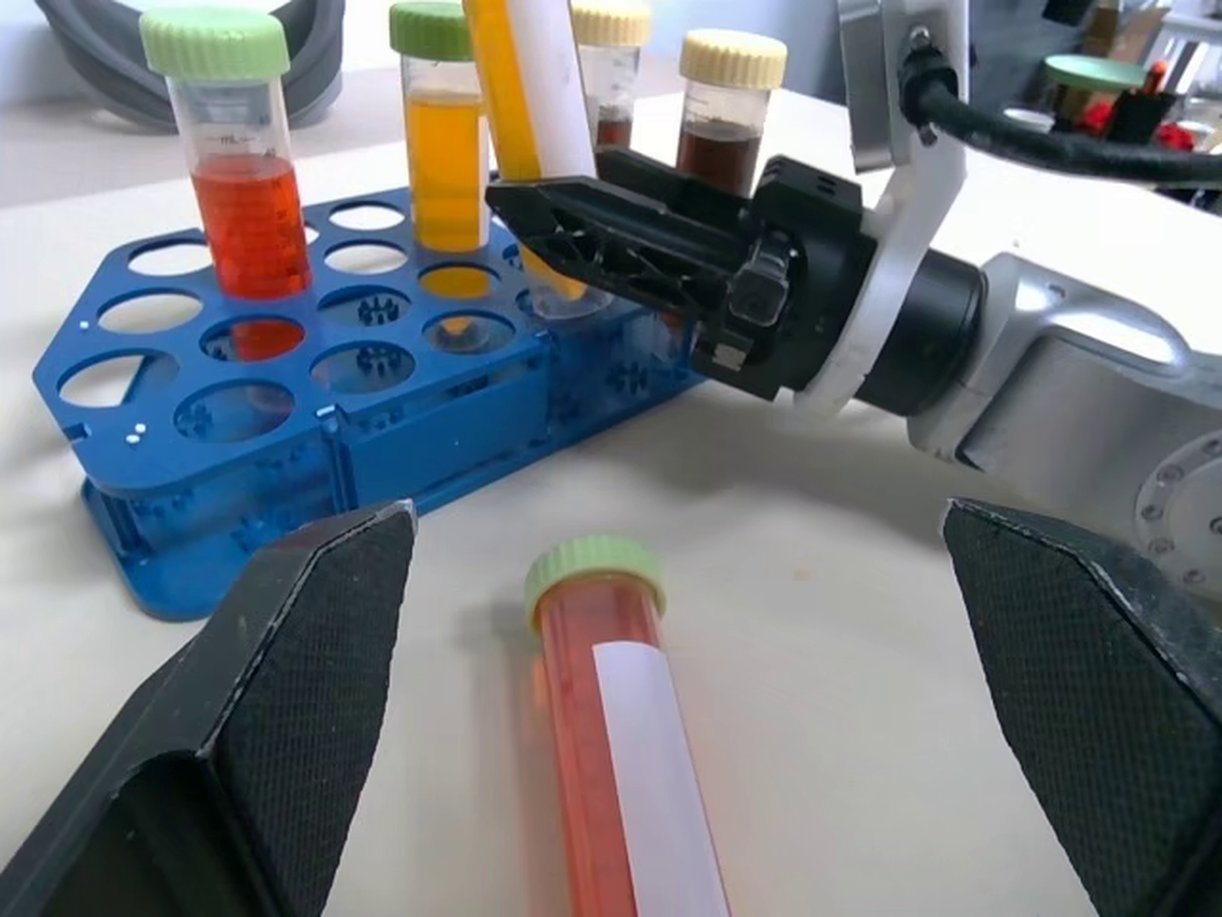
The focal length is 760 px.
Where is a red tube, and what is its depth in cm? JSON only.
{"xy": [623, 747], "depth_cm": 15.3}
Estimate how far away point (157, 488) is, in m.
0.170
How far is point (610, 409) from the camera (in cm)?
27.6
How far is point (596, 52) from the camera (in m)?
0.279
